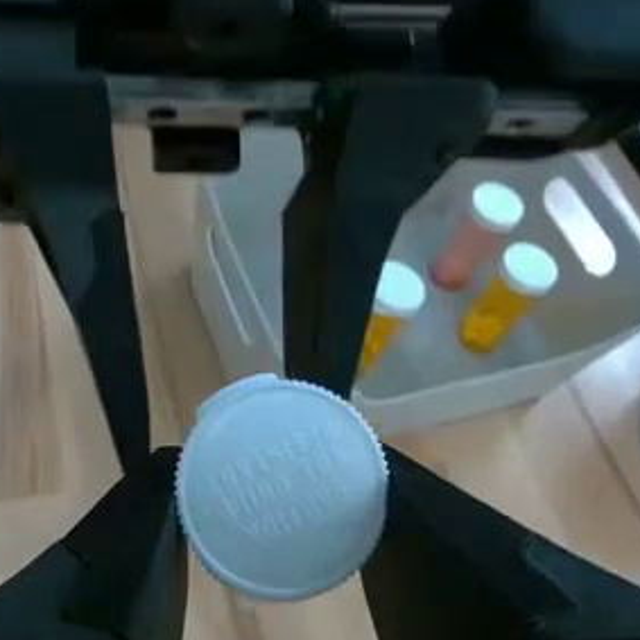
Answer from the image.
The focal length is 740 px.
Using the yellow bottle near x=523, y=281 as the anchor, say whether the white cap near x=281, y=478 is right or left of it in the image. left
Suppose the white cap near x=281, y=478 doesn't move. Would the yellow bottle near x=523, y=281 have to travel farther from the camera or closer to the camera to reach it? closer
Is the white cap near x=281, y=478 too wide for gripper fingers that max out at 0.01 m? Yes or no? yes
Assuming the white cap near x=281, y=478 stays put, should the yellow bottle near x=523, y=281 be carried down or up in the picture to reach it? down
